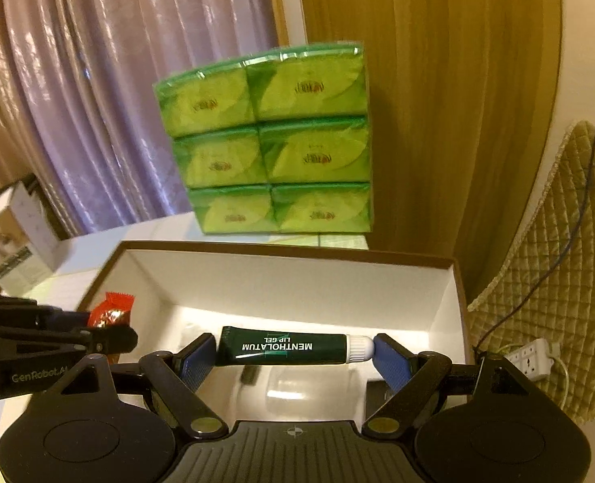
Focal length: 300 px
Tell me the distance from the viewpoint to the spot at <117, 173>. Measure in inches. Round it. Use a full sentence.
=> Looking through the camera, the spot at <117, 173> is about 49 inches away.
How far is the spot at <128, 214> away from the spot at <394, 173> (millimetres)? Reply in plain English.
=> Straight-line distance, the spot at <128, 214> to the spot at <394, 173>: 1385 millimetres.
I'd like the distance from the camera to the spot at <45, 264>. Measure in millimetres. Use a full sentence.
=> Measured from the camera, the spot at <45, 264> is 447 millimetres away.
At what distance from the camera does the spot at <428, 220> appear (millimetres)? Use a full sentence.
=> Seen from the camera, the spot at <428, 220> lies at a depth of 591 millimetres.
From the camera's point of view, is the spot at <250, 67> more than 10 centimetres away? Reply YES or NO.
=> YES.
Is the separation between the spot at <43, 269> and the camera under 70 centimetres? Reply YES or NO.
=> YES.
